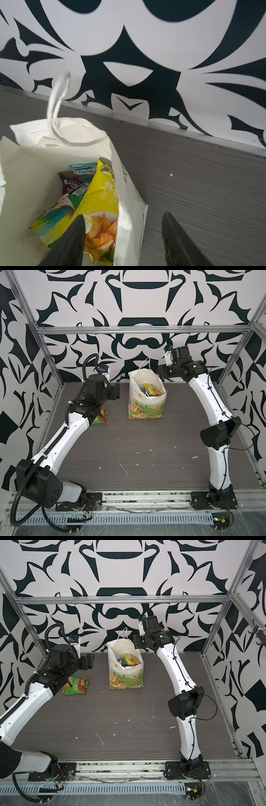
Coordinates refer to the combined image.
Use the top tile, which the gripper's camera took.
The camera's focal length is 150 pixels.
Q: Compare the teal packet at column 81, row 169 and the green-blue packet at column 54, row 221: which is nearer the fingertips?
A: The green-blue packet
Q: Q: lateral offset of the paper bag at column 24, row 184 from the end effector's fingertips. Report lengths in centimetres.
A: Left: 14.3cm
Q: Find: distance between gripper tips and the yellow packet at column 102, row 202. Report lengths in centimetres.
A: 12.3cm
